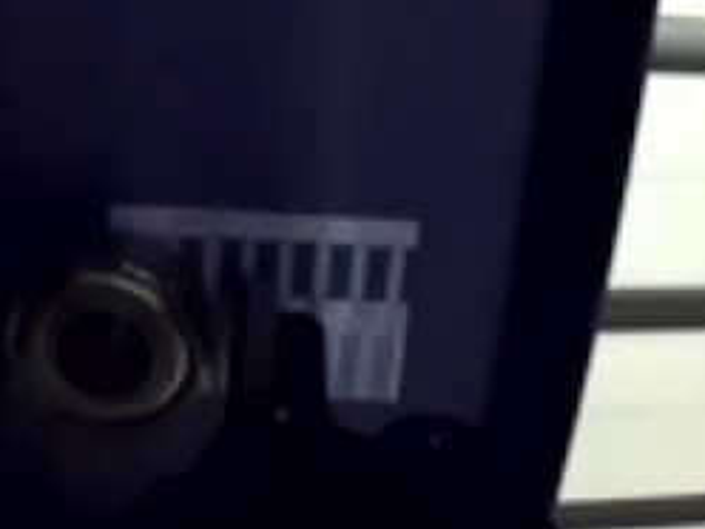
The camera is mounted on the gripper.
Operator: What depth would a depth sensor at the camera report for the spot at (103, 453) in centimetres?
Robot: roughly 19.1 cm
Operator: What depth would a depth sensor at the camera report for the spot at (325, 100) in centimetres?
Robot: roughly 16.7 cm
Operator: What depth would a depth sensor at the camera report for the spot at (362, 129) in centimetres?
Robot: roughly 16.9 cm
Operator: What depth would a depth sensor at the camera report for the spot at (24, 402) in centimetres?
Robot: roughly 18.6 cm
